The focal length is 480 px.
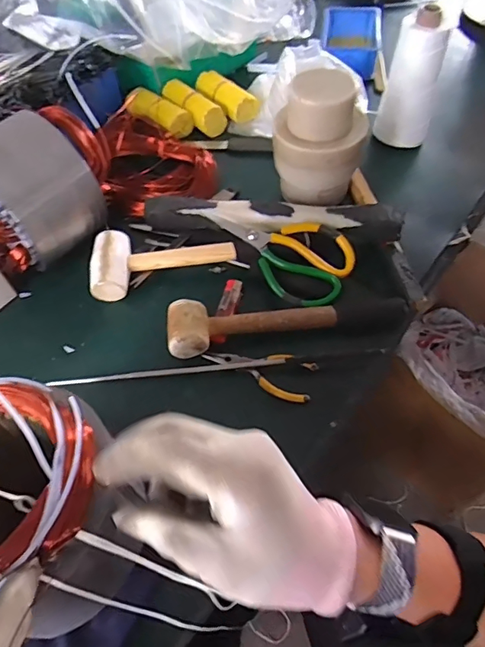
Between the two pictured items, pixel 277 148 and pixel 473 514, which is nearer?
pixel 277 148

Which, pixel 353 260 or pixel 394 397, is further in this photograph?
pixel 394 397

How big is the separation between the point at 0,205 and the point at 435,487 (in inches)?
41.96

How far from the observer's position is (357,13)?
873mm

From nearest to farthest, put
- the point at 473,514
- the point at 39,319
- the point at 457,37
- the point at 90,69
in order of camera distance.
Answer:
the point at 39,319
the point at 90,69
the point at 457,37
the point at 473,514

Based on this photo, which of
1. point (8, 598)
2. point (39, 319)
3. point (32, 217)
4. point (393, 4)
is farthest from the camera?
point (393, 4)

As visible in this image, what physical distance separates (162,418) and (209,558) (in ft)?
0.246

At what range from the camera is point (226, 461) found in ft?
0.790

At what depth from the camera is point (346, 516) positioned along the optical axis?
0.926 feet

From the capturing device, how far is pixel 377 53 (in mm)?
812

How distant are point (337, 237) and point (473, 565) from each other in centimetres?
36.8

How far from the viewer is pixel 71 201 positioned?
0.549 meters

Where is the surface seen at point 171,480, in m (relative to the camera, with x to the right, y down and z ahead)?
(-0.035, 0.077, 0.234)

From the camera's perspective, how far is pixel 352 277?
1.939ft

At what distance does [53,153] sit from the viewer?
52.2 cm

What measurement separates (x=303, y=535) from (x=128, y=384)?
316mm

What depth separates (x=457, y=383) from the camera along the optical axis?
1078mm

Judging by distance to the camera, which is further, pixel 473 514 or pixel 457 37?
pixel 473 514

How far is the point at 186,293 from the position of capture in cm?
58.3

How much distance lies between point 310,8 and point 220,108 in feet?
1.239

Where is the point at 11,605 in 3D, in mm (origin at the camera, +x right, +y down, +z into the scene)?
(-118, 144, 243)

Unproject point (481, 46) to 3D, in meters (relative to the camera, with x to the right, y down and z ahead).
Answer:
(0.477, -0.552, 0.952)

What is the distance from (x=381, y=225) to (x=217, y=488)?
42.1cm
